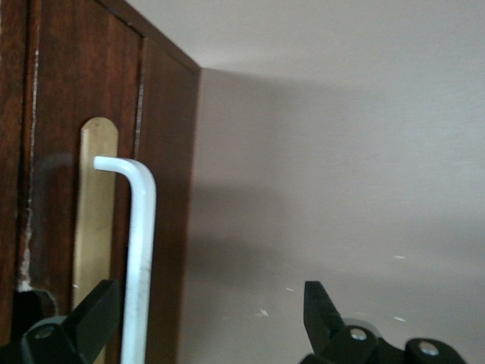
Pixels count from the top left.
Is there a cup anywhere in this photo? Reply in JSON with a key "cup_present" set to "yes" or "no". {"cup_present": "no"}
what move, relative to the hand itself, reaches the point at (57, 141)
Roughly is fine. Left by 7 cm, then up by 8 cm, then back by 1 cm
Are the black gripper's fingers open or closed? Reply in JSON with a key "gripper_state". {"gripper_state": "open"}
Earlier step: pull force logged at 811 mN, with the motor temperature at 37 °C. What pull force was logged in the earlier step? The pull force logged was 811 mN.
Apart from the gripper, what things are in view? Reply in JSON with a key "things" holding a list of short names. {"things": ["dark brown wooden panel", "pale bent handle", "yellowish backing plate", "plain wall"]}
